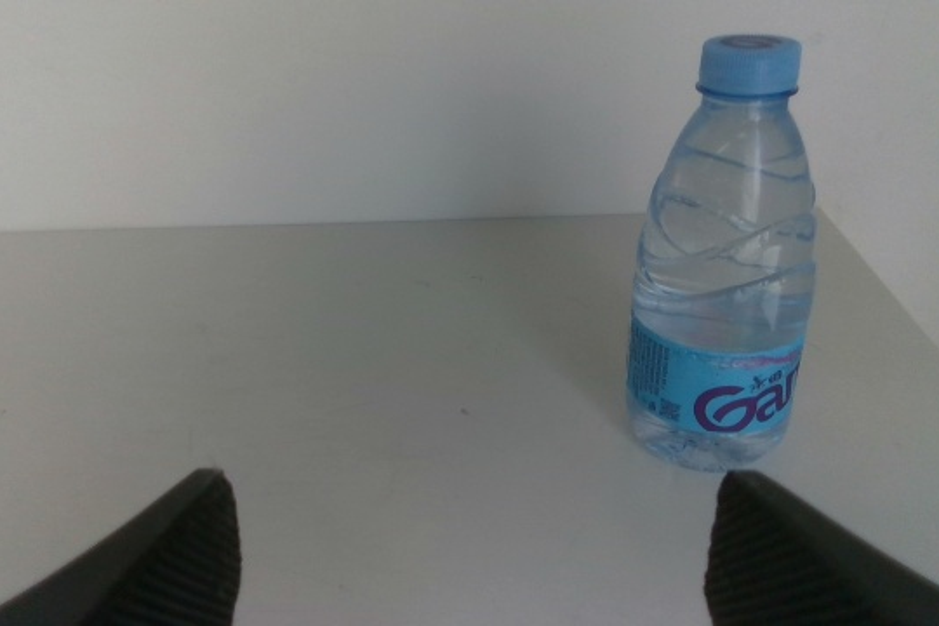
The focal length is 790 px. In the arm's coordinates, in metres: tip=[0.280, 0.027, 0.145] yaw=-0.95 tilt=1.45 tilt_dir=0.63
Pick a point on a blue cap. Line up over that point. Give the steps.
Blue cap: at (750, 61)
Going straight down, the gripper lands: below the image
Offset right in the image ≈ 0.097 m
Offset up in the image ≈ 0.174 m
Image right, in the arm's axes = (cos(yaw), sin(yaw)) = (cos(-0.95), sin(-0.95)) = (0.582, -0.813)
Image up, in the arm's axes = (-sin(yaw), cos(yaw)) = (0.813, 0.582)
Move = offset right × image right + offset up × image up = 0.097 × (0.582, -0.813) + 0.174 × (0.813, 0.582) = (0.198, 0.022) m
Goal = tip + move = (0.280, 0.027) + (0.198, 0.022) = (0.478, 0.049) m
Length of the move = √(0.198² + 0.022²) = 0.199 m
Lined up already (within 0.02 m)? 0.199 ≥ 0.02, so no
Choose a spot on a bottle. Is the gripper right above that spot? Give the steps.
Bottle: at (722, 289)
Going straight down, the gripper lands: below the image
Offset right in the image ≈ 0.097 m
Offset up in the image ≈ 0.169 m
Image right, in the arm's axes = (cos(yaw), sin(yaw)) = (cos(-0.95), sin(-0.95)) = (0.582, -0.813)
Image up, in the arm's axes = (-sin(yaw), cos(yaw)) = (0.813, 0.582)
Move = offset right × image right + offset up × image up = 0.097 × (0.582, -0.813) + 0.169 × (0.813, 0.582) = (0.194, 0.019) m
Goal = tip + move = (0.280, 0.027) + (0.194, 0.019) = (0.474, 0.046) m
Length of the move = √(0.194² + 0.019²) = 0.195 m
Lined up (within 0.02 m)? 0.195 ≥ 0.02, so no
